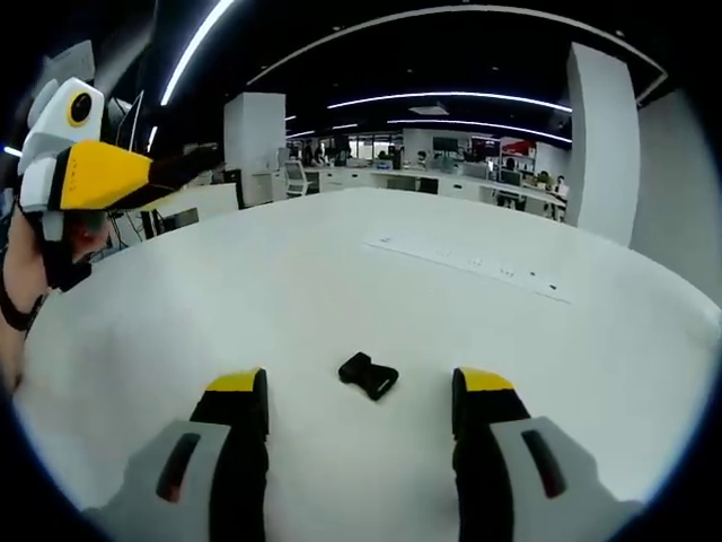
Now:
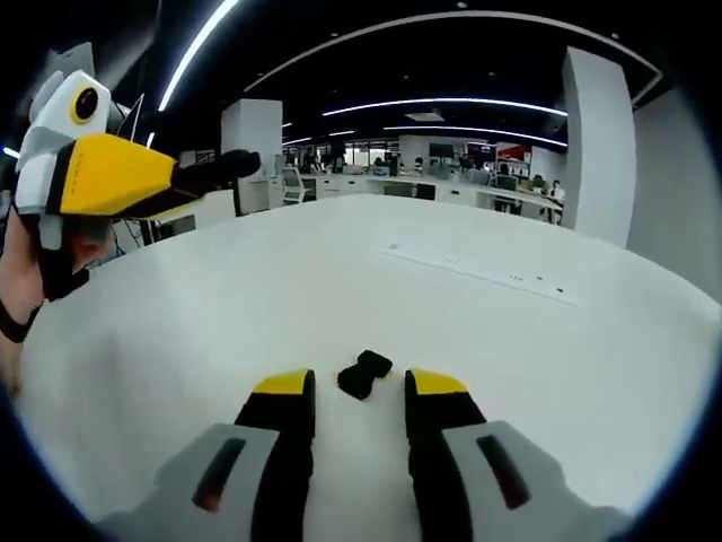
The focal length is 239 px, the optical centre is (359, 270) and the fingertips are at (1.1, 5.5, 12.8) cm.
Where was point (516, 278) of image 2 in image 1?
[507, 273]
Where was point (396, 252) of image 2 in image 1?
[388, 245]
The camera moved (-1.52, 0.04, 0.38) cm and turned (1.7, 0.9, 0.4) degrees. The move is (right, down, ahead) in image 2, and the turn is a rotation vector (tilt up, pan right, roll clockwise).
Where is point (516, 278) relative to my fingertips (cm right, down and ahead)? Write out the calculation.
Match in image 1: (507, 273)
Lens distortion: too large to triangulate
Depth ≈ 25.2 cm
Right of the camera ≈ 19.5 cm
Down from the camera ≈ 1.0 cm
From the fingertips = (right, down, depth) - fingertips = (19.5, 1.0, 25.2) - (1.1, 5.5, 12.8) = (18.4, -4.5, 12.4) cm
Between the fingers? no
